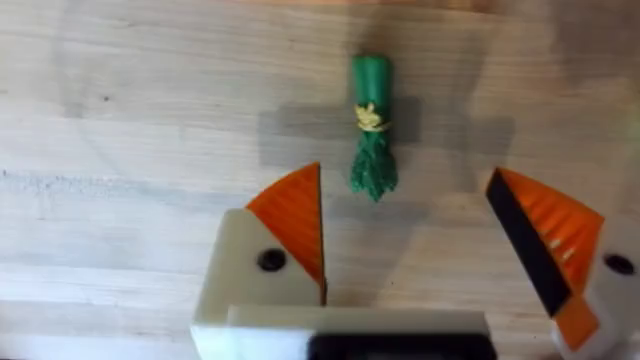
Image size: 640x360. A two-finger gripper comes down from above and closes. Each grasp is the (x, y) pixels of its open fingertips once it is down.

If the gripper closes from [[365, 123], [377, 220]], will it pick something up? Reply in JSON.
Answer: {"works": false, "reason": "finger_hits_object"}

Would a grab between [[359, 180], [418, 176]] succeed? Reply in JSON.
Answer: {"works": false, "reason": "finger_hits_object"}

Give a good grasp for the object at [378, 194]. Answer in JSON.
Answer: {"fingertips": [[339, 126], [402, 125]]}

